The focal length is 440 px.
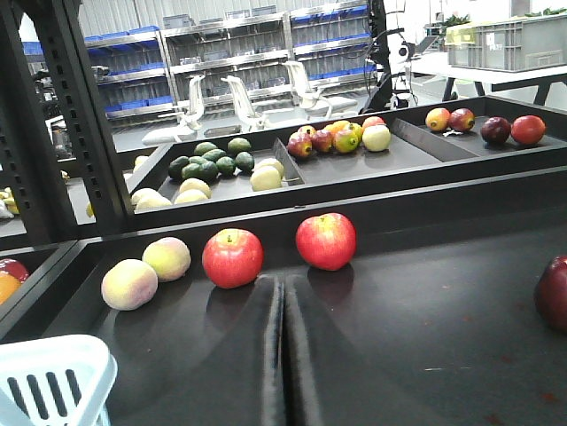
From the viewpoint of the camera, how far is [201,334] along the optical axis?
0.615 meters

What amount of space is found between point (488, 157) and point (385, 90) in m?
1.575

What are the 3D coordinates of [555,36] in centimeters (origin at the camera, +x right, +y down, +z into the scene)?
(122.6, -72.6, 197.0)

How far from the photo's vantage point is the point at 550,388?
0.437 metres

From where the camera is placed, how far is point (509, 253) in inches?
27.28

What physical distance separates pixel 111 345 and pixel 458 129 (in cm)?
119.4

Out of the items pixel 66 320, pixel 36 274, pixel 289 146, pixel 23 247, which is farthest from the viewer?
pixel 289 146

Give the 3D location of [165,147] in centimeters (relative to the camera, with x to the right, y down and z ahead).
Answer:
(-40.6, -18.0, 153.8)

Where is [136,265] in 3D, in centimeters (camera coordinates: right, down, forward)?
(-22.6, 10.4, 69.1)

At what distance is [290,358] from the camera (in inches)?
3.84

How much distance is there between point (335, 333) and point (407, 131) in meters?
1.426

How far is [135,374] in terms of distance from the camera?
55.5 cm

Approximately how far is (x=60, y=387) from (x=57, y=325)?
31.0 centimetres

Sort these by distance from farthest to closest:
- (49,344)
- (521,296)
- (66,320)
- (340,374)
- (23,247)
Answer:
(23,247) → (66,320) → (521,296) → (49,344) → (340,374)

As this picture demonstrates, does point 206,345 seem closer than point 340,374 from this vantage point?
No

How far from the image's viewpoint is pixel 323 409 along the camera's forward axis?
6.1 cm

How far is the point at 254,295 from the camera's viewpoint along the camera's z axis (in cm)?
10.9

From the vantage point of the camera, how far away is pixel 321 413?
0.199ft

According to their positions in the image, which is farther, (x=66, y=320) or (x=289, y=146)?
(x=289, y=146)

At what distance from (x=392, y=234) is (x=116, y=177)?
53.7 cm

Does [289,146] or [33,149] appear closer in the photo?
[33,149]

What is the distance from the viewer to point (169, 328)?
2.092 feet

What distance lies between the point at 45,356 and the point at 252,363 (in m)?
0.366
